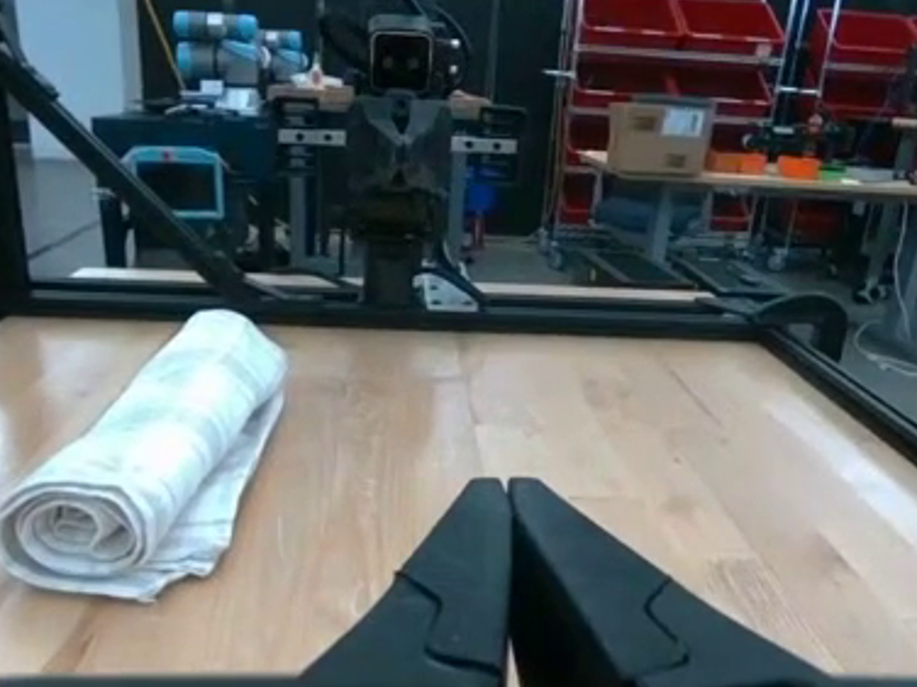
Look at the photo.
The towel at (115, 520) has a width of 0.10 m.
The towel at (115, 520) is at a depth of 0.36 m.
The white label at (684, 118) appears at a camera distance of 2.81 m.
